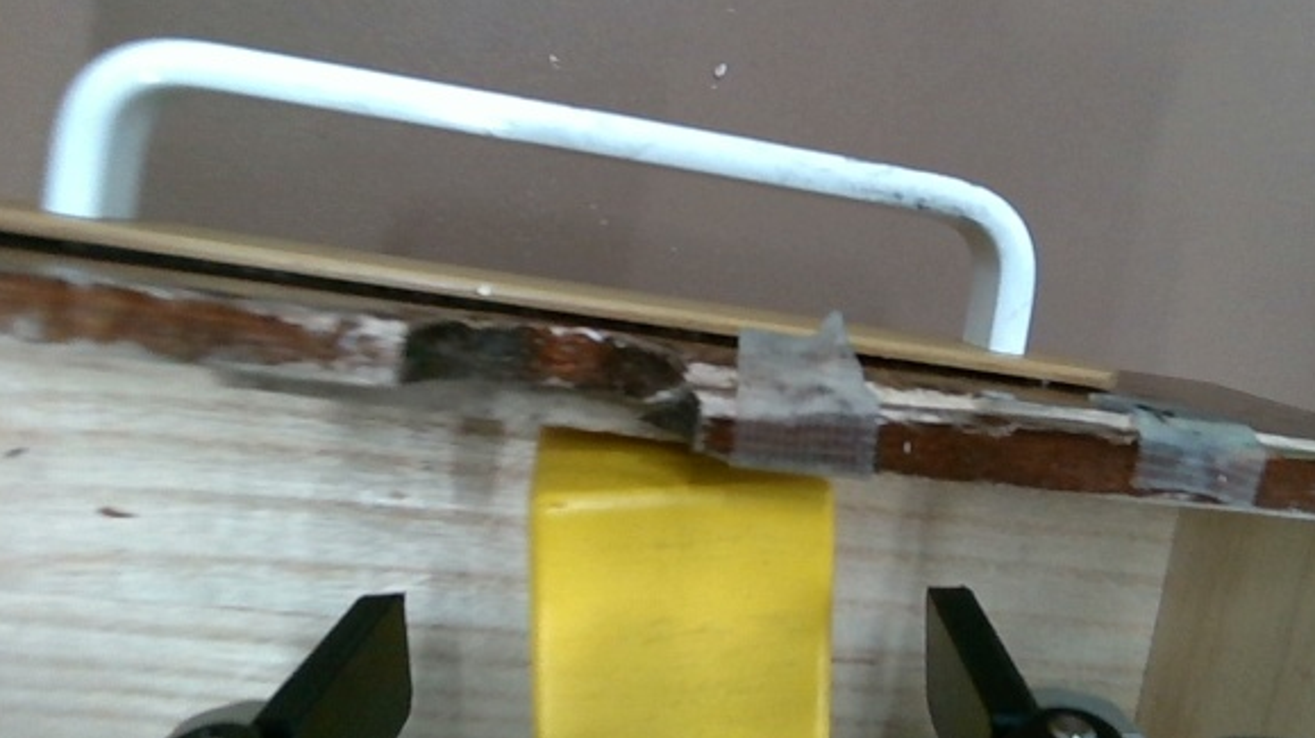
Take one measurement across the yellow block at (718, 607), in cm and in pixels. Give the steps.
True size ≈ 4.7 cm
Edges: (532, 607), (830, 607)
Size in pixels = 830 - 532 = 298 px
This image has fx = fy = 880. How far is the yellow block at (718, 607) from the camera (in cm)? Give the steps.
Depth = focal length * true size / size in pixels = 880 * 4.7 / 298 = 13.9 cm
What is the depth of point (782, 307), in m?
0.309
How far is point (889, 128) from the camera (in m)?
0.305
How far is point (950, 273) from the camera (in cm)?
31.7
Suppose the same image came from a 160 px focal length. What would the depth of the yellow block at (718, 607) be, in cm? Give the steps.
Depth = focal length * true size / size in pixels = 160 * 4.7 / 298 = 2.5 cm
